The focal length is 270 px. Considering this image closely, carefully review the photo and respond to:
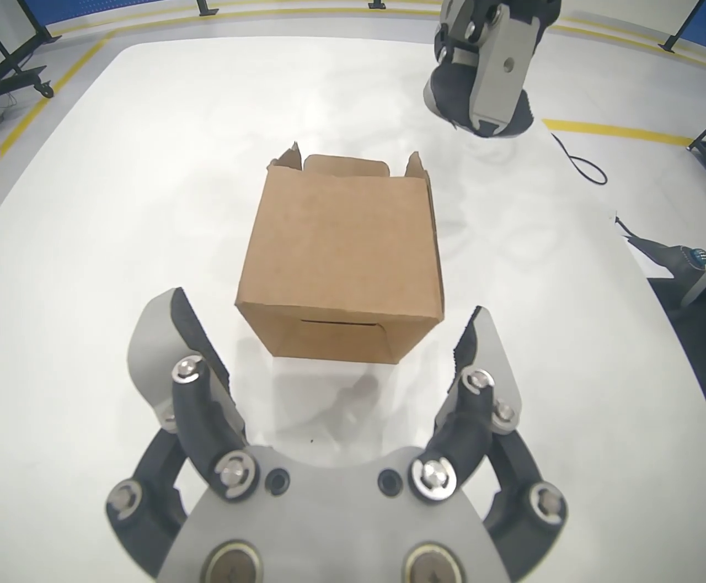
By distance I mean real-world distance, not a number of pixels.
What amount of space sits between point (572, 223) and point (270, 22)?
2.764 meters

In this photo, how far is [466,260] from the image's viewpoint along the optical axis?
0.210m

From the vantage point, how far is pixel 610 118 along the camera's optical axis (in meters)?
1.365

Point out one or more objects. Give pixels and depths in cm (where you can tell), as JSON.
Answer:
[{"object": "carton", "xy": [342, 249], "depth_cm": 9.9}, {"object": "wheeled stand", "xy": [41, 89]}]

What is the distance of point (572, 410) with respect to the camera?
15.8 cm

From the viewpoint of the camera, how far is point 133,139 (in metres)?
0.266

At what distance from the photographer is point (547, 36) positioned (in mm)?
1860

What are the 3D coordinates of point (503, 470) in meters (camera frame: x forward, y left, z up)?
(0.071, -0.047, -0.048)

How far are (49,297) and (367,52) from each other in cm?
48.8

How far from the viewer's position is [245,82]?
0.325 metres

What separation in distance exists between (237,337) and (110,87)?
16.15 inches

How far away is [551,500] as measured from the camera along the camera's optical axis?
0.060 metres

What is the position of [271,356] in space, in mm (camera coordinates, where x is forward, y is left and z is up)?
(169, 42, -38)

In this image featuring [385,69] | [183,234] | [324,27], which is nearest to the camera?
[183,234]

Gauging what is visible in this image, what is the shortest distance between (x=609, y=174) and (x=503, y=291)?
1626mm

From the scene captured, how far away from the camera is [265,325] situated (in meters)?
0.115

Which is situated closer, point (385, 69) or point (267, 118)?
point (267, 118)

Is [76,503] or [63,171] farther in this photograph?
[63,171]
